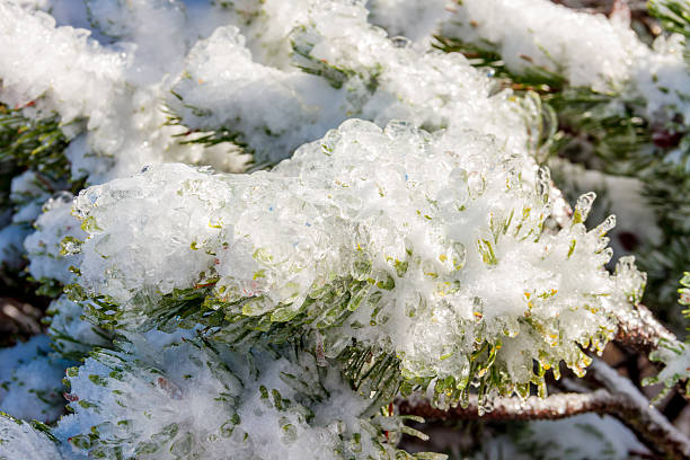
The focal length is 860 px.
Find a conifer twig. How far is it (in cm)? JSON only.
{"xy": [643, 330], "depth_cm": 34.7}
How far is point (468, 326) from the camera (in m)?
0.273
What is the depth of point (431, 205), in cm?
27.6
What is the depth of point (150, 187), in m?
0.268
